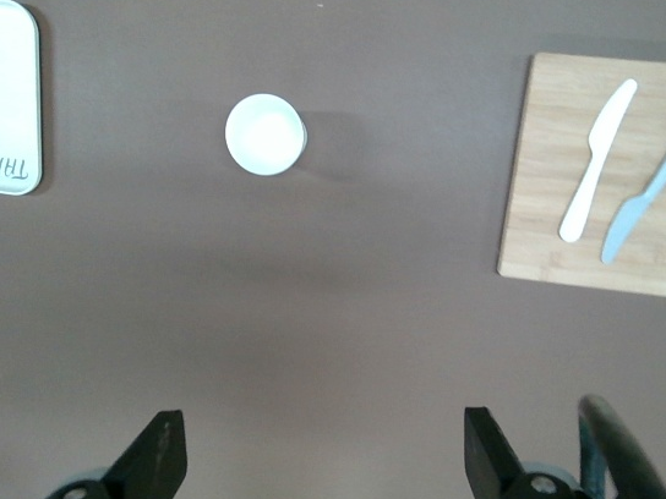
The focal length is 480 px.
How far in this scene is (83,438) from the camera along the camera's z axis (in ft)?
2.181

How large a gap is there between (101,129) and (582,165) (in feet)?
1.782

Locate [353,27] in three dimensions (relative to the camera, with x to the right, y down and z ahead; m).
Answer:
(0.022, -0.237, 0.500)

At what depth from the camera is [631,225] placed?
0.486 meters

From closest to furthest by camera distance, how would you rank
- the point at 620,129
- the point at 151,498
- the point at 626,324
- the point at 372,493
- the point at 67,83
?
the point at 151,498 → the point at 620,129 → the point at 626,324 → the point at 67,83 → the point at 372,493

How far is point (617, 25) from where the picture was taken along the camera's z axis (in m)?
0.461

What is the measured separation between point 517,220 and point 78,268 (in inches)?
20.99

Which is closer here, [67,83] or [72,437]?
[67,83]

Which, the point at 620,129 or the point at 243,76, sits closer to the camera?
the point at 620,129

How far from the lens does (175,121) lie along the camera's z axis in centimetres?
55.1

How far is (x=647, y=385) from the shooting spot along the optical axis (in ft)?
1.756

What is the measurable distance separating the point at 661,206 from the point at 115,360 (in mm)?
674

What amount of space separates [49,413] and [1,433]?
84 millimetres

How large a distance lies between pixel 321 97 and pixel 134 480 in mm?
462

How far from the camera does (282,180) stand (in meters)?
0.547

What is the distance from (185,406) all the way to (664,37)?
69.7 centimetres

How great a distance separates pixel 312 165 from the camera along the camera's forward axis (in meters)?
0.538

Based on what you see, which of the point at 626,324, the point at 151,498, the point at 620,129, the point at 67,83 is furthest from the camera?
the point at 67,83

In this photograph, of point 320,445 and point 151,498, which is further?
point 320,445

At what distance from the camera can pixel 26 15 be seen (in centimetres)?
54.1

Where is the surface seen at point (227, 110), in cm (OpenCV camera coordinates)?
(-11.9, -15.7, 53.9)

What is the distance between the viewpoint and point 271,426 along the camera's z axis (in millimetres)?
618

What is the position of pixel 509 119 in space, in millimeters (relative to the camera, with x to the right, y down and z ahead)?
(190, -140, 496)
